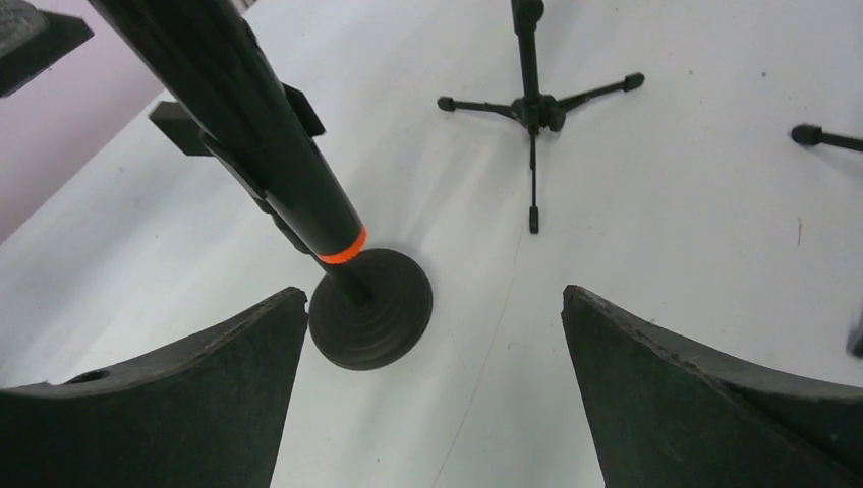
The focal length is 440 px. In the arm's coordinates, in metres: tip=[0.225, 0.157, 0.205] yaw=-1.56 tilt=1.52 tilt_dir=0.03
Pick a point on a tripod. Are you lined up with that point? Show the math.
Tripod: pixel (534, 111)
Spot straight below the gripper: (512, 432)
Gap right in the image ~ 0.055 m
Gap up in the image ~ 0.266 m
Image right, in the arm's axes = (cos(yaw), sin(yaw)) = (cos(-1.56), sin(-1.56)) = (0.011, -1.000)
Image up, in the arm's axes = (-sin(yaw), cos(yaw)) = (1.000, 0.011)
Move = gap right * image right + gap up * image up = 0.055 * (0.011, -1.000) + 0.266 * (1.000, 0.011) = (0.267, -0.052) m
Goal = tip + move = (0.225, 0.157) + (0.267, -0.052) = (0.492, 0.105) m
Distance to move = sqrt(0.267**2 + (-0.052)**2) = 0.272 m
Lined up (within 0.02 m)? 0.272 >= 0.02, so no
